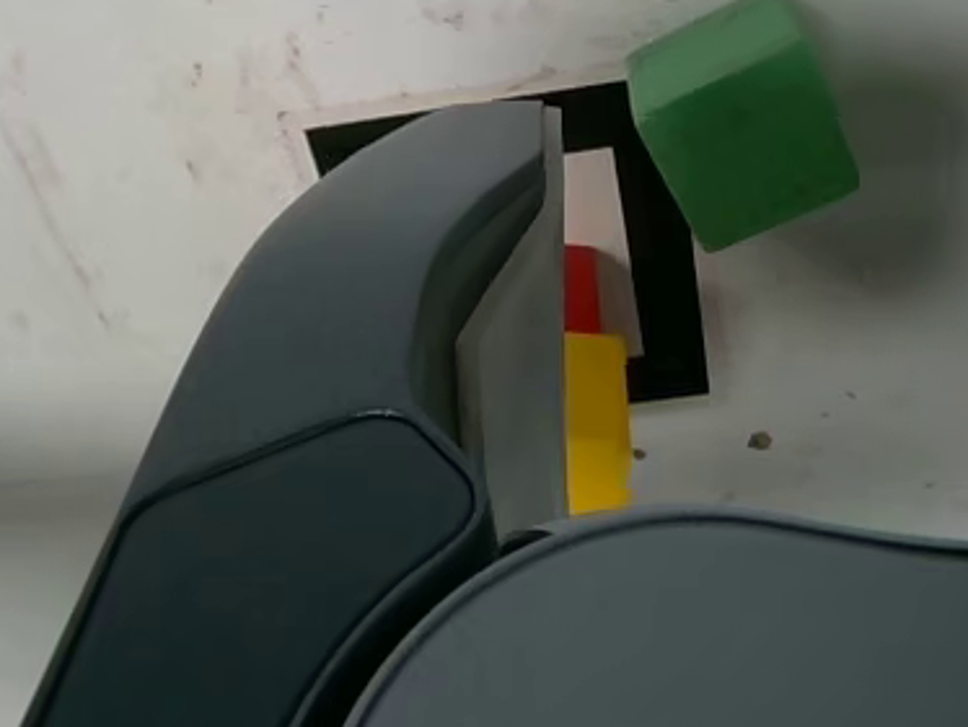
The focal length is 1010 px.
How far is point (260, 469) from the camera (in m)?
0.07
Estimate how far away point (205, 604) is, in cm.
6.7
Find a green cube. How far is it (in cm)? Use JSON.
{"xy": [731, 99], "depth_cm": 22.0}
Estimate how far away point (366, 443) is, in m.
0.08
